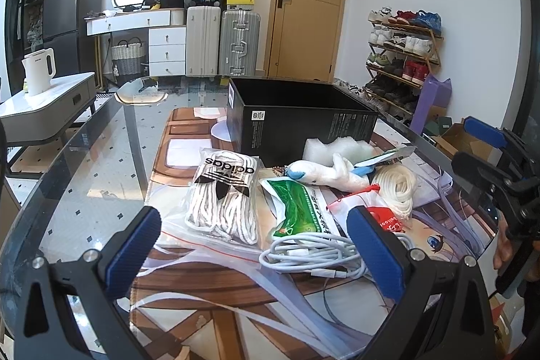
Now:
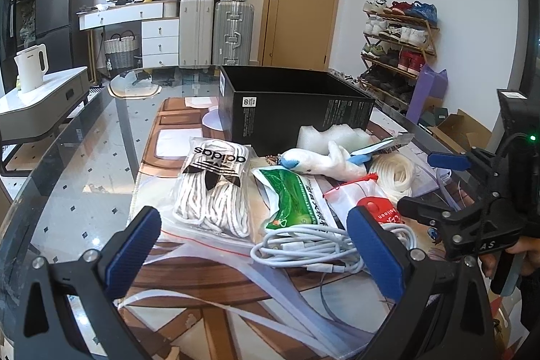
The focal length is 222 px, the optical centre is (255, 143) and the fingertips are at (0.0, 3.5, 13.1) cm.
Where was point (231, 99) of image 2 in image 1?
[240, 112]
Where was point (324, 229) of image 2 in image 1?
[327, 237]
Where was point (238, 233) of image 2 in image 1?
[247, 240]
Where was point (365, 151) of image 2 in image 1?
[368, 163]
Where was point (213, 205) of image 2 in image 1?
[223, 213]
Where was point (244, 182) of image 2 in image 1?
[253, 192]
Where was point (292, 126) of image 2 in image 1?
[298, 138]
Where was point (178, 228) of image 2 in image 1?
[190, 234]
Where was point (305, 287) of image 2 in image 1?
[309, 291]
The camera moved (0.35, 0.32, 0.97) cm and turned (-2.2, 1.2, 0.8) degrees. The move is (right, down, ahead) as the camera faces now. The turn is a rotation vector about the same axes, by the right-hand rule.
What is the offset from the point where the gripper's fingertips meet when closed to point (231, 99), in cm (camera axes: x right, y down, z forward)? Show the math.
Match in image 1: (240, 112)
Lens distortion: small
With the camera's turn undone = (240, 112) rotated by (2.2, -1.2, -0.8) degrees = (235, 103)
Disparity in x = 235 - 231 = 4 px, too small to triangulate
Depth by eye ≈ 21.2 cm
Right of the camera = (x - centre x) · depth / focal length = (231 - 255) · 21.2 / 222 = -2.3 cm
Down from the camera = (y - centre y) · depth / focal length = (99 - 143) · 21.2 / 222 = -4.2 cm
From the fingertips = (right, down, depth) - fingertips = (-2.3, -4.2, 21.2) - (0.0, 3.5, 13.1) = (-2.3, -7.7, 8.1) cm
Between the fingers? no
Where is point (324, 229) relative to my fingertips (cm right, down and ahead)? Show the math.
Match in image 1: (327, 237)
Lens distortion: too large to triangulate
Depth by eye ≈ 13.6 cm
Right of the camera ≈ 4.6 cm
Down from the camera ≈ 5.8 cm
From the fingertips = (right, down, depth) - fingertips = (4.6, 5.8, 13.6) - (0.0, 3.5, 13.1) = (4.6, 2.3, 0.5) cm
Between the fingers? no
